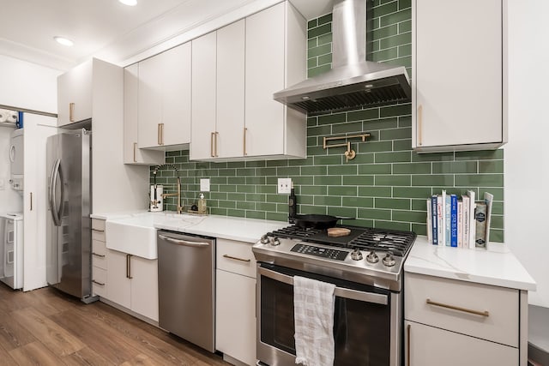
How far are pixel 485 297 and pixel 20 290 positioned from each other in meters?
4.24

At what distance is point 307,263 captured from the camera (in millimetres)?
1403

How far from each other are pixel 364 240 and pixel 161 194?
238cm

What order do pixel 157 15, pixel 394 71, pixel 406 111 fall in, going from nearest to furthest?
1. pixel 394 71
2. pixel 406 111
3. pixel 157 15

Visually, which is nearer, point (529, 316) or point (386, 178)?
point (529, 316)

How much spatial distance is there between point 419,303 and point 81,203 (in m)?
2.98

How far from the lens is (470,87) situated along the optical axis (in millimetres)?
1398

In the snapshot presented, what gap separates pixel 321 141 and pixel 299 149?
0.59 ft

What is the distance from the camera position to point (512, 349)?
3.46 feet

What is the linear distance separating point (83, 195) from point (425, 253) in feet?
9.75

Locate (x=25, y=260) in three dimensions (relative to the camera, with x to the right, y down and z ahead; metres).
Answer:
(-2.71, 0.84, 3.07)

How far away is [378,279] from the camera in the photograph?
122cm

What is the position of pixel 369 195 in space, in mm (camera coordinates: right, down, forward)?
(663, 90, 1971)

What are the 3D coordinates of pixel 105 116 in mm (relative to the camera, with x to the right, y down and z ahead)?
(-1750, -691, 2910)

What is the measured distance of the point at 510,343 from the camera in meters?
1.06

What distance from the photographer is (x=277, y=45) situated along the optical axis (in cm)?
201

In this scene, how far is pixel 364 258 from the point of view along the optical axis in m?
1.29

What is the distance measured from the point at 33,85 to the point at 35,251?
2.03 metres

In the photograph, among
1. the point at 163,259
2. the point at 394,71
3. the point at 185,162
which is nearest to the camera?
the point at 394,71

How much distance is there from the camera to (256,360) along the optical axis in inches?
67.8

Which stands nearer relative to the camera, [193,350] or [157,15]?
[193,350]

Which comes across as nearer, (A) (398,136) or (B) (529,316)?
(B) (529,316)

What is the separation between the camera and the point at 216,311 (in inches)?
74.7
